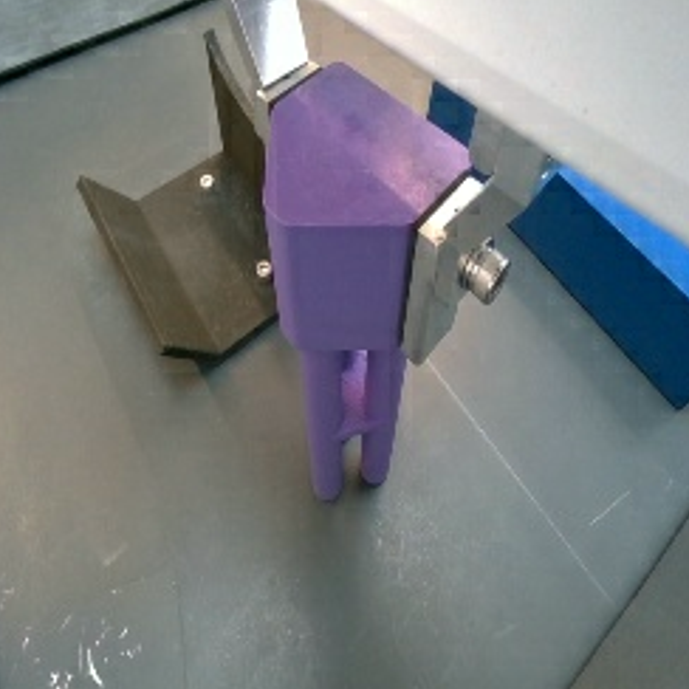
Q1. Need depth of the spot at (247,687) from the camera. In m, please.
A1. It's about 0.194 meters away.

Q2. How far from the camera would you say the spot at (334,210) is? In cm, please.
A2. Approximately 11.1 centimeters.

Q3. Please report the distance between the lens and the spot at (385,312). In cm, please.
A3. 12.8 centimeters from the camera.

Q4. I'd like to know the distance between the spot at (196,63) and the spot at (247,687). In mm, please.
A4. It's about 369 millimeters.

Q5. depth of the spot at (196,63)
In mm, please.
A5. It's 387 millimeters away.

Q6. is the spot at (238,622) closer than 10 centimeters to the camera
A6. No

